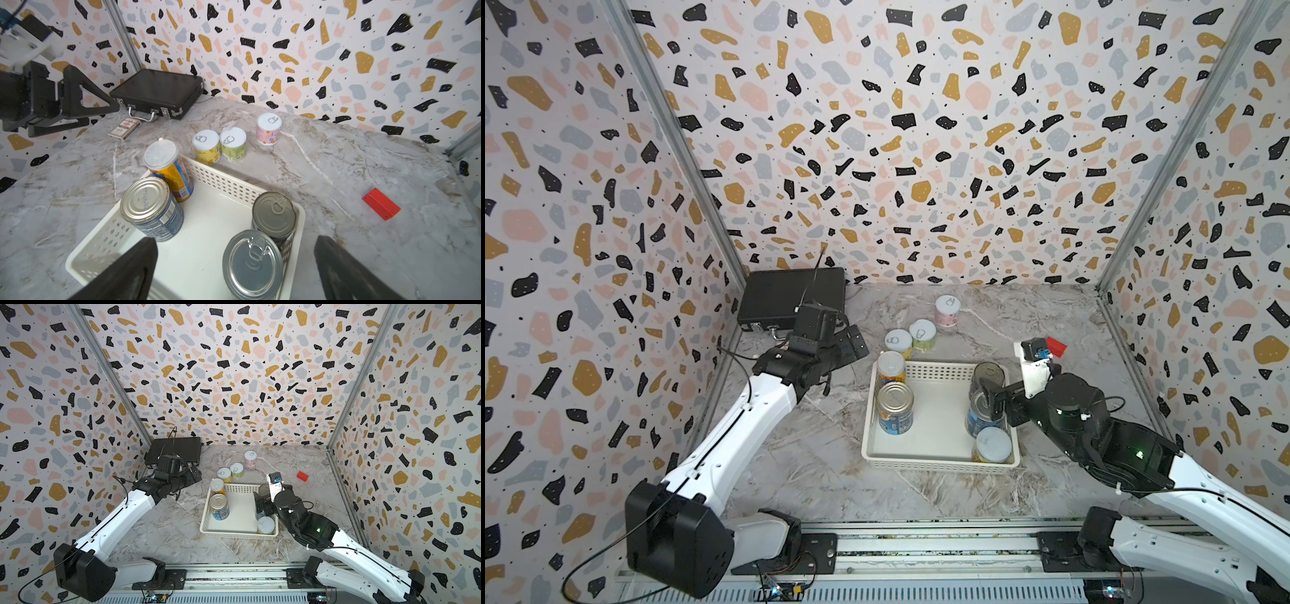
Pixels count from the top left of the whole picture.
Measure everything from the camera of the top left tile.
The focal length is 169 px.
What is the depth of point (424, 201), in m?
0.402
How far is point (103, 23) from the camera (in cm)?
62.5
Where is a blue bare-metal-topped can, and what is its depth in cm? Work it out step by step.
Location: (252, 265)
Opposite edges: (222, 264), (283, 264)
Size in the image = 283 - 222 = 61 px
Real size ~ 8.5 cm
Distance from the camera = focal length * real size / size in the image = 169 * 8.5 / 61 = 23.5 cm
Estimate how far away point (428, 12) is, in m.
0.371
